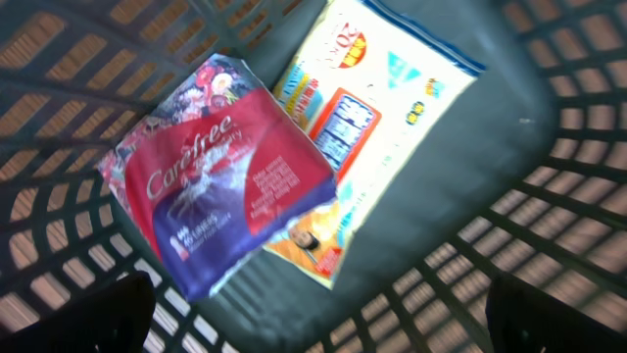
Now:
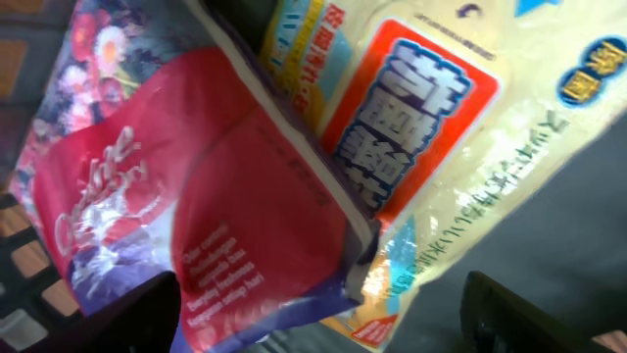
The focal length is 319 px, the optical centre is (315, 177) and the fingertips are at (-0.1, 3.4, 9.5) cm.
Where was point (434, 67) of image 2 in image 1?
[358, 107]
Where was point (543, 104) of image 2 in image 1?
[399, 124]
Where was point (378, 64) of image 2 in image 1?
[334, 104]
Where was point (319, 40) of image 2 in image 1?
[307, 93]
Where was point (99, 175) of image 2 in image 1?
[204, 140]
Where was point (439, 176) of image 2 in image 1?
[361, 156]
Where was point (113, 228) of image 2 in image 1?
[216, 164]
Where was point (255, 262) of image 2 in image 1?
[295, 173]
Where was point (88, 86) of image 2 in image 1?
[203, 98]
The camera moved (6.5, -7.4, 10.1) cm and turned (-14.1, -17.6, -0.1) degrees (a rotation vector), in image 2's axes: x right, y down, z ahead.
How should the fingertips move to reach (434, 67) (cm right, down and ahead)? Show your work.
Same point in image 1: (358, 107)
Lens distortion: small
With the camera's turn undone = (358, 107) rotated by (14.1, 17.6, 0.1) degrees = (476, 5)
Shift in y = 5 − 67 = -62 px
Pixels from centre = 5 − 177 = -172 px
Depth = (focal length × move down − pixels from centre × move ahead) / shift = (319 × (-7.4) − (-172) × 10.1) / (-62) = (-2360.6 − (-1737.2)) / (-62) = -623.4 / (-62) = 10.1 cm
Right of the camera = (x − centre x) × depth / focal length = (434 − 315) × 10.1 / 319 = 3.8 cm
Down from the camera = (y − centre y) × depth / focal length = (67 − 177) × 10.1 / 319 = -3.5 cm
From the fingertips = (right, down, depth) − fingertips = (3.8, -3.5, 10.1) − (-0.1, 3.4, 9.5) = (3.9, -6.9, 0.6) cm
Between the fingers? no
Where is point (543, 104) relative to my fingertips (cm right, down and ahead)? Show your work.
Same point in image 1: (399, 124)
Lens distortion: small
With the camera's turn undone = (399, 124) rotated by (14.1, 17.6, 0.1) degrees = (531, 22)
Shift in y = 22 − 104 = -82 px
Pixels from centre = 22 − 177 = -155 px
Depth = (focal length × move down − pixels from centre × move ahead) / shift = (319 × (-7.4) − (-155) × 10.1) / (-82) = (-2360.6 − (-1565.5)) / (-82) = -795.1 / (-82) = 9.7 cm
Right of the camera = (x − centre x) × depth / focal length = (543 − 315) × 9.7 / 319 = 6.9 cm
Down from the camera = (y − centre y) × depth / focal length = (104 − 177) × 9.7 / 319 = -2.2 cm
From the fingertips = (right, down, depth) − fingertips = (6.9, -2.2, 9.7) − (-0.1, 3.4, 9.5) = (7.0, -5.6, 0.2) cm
Between the fingers? no
